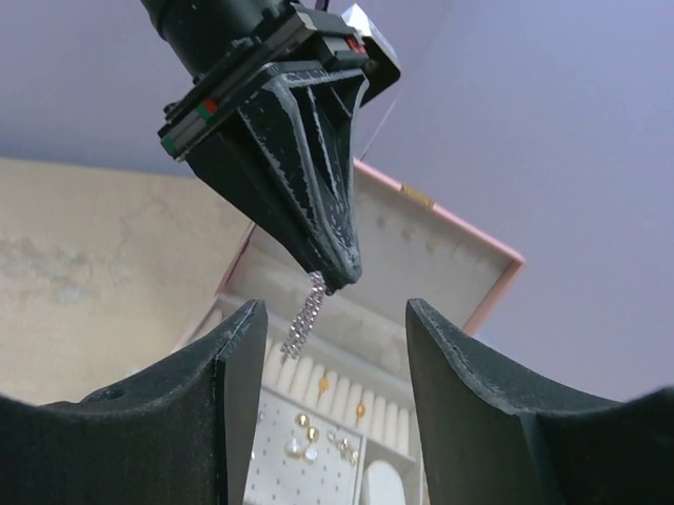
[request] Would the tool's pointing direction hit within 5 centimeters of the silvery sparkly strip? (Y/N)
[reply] Y
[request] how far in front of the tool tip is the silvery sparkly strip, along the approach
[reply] around 1.9 centimeters
